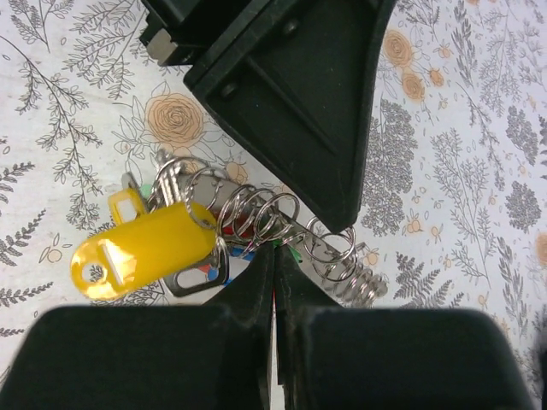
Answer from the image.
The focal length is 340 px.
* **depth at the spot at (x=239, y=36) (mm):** 102
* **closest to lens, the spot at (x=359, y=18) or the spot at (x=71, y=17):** spot at (x=359, y=18)
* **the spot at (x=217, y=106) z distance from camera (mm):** 118
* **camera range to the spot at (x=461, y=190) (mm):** 339
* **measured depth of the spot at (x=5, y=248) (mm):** 186
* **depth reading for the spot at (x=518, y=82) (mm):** 407
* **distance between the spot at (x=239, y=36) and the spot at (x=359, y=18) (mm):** 38
